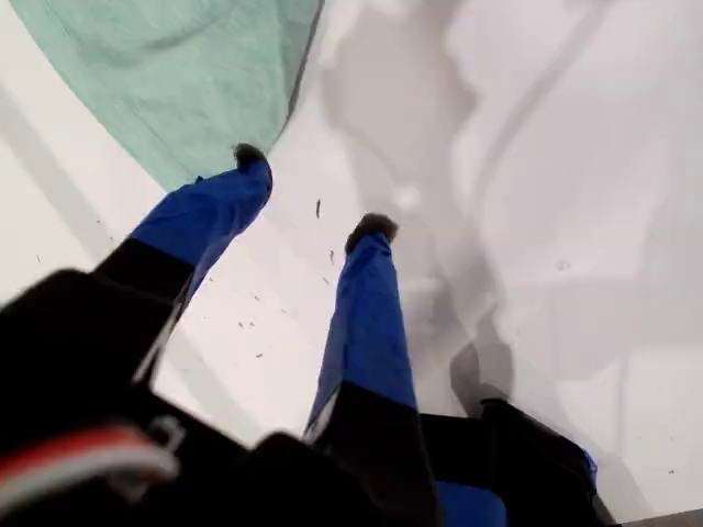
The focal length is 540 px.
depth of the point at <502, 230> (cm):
25.7
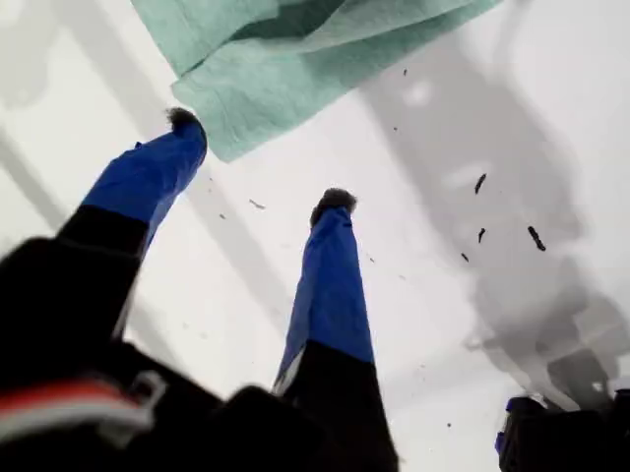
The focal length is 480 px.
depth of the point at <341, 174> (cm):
25.5
